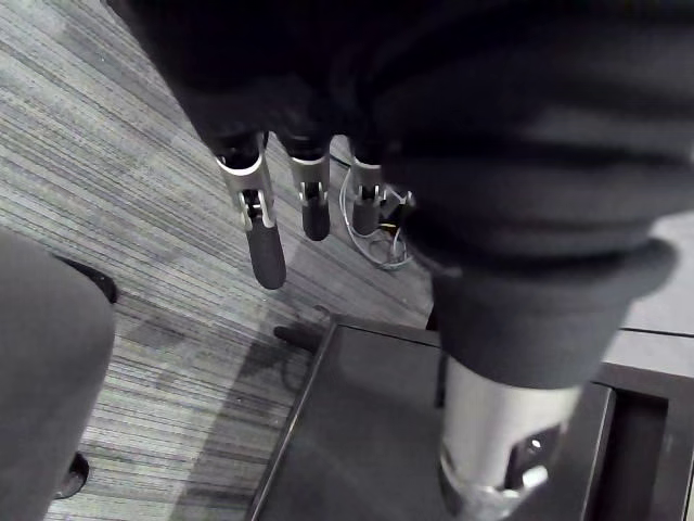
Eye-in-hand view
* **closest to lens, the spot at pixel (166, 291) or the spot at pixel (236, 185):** the spot at pixel (236, 185)
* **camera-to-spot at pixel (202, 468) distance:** 55.5 cm
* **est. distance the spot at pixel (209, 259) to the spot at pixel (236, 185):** 48.7 cm
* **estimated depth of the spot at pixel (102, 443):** 48.2 cm
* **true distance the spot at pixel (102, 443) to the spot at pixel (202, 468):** 15.6 cm
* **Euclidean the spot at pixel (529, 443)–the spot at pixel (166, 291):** 54.7 cm
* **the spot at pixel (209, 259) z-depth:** 55.4 cm
